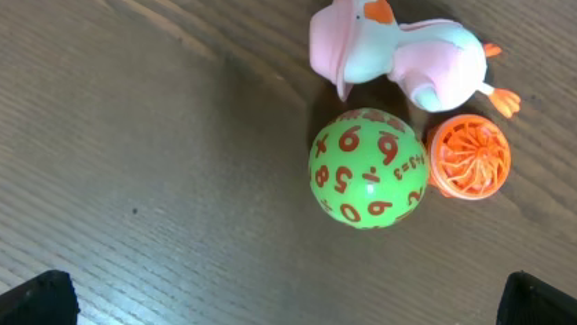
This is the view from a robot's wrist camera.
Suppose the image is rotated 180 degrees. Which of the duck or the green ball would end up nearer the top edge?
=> The green ball
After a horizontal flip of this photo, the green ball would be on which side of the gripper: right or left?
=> Left
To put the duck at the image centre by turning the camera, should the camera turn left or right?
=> Right
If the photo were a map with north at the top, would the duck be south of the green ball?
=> No
